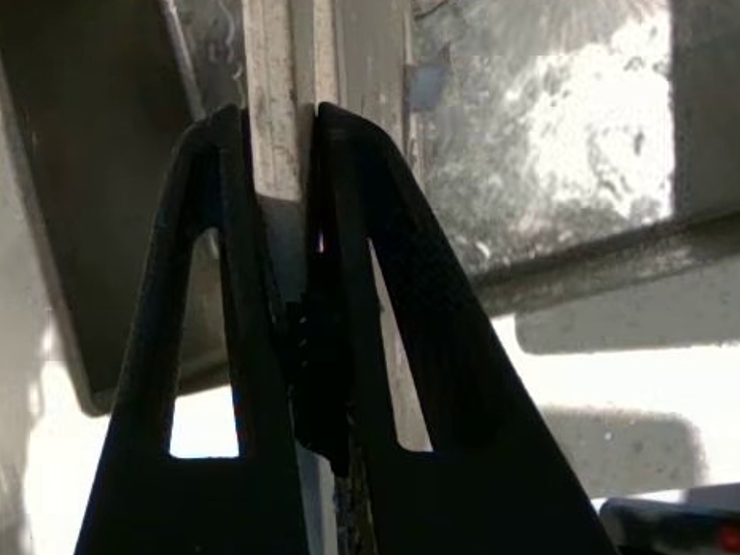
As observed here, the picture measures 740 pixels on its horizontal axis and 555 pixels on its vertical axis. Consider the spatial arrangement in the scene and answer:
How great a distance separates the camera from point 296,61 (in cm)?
11.8

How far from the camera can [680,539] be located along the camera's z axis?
0.566 meters

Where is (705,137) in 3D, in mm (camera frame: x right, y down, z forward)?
(211, -92, 696)

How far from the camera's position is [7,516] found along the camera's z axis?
87.8 centimetres

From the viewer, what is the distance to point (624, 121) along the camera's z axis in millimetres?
733

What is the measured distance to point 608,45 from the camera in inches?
29.46

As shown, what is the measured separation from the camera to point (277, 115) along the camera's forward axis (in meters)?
0.113

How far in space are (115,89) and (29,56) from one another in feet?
0.328

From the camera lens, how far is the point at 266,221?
11.4 cm

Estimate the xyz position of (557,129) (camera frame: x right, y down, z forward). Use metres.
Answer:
(0.131, -0.108, 0.761)

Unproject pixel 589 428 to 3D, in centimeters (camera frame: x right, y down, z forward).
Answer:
(11.2, 7.8, 58.2)

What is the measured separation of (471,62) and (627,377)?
12.69 inches

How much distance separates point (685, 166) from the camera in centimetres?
70.6

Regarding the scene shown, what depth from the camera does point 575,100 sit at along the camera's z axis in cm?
75.9
